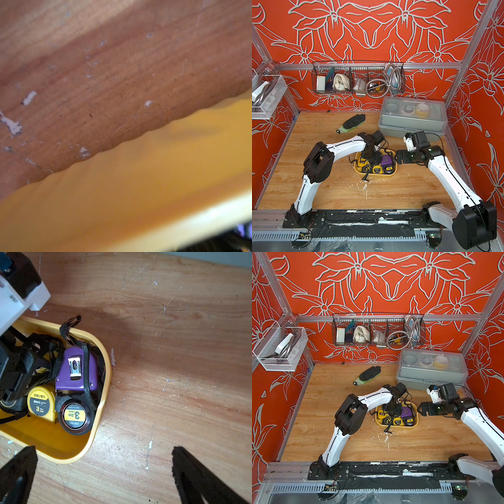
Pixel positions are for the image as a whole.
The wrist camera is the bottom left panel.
Operator: How far must the arm move sideways so the gripper is aligned with the yellow tape measure at (40,403) (metres)? Leave out the unit. Use signs: + is left.
Robot: +0.11
Operator: Relative to my fingertips, how far to the side is the black round tape measure at (74,416) (metres)? Leave out the unit. Use signs: + is left.
Robot: +0.05
Operator: I need the approach-axis distance from the fingertips to the black round tape measure at (74,416). Answer in metres. Leave out the unit.
Robot: 0.09
